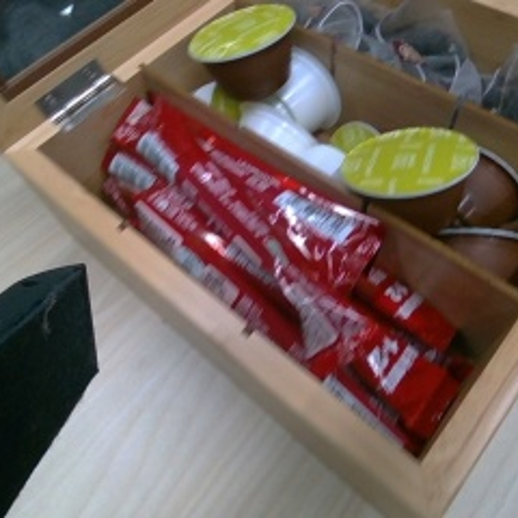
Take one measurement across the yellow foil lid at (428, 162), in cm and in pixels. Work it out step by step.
Actual size ~ 5.2 cm
Opposite edges: (344, 162), (475, 162)
Apparent size = 475 - 344 = 131 px
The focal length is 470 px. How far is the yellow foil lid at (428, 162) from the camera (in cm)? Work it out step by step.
Distance from the camera = focal length * actual size / apparent size = 470 * 5.2 / 131 = 18.7 cm
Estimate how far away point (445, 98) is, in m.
0.21
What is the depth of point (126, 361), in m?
0.24
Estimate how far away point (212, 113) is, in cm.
22.0
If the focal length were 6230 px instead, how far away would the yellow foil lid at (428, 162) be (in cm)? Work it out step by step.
Distance from the camera = focal length * actual size / apparent size = 6230 * 5.2 / 131 = 247.3 cm
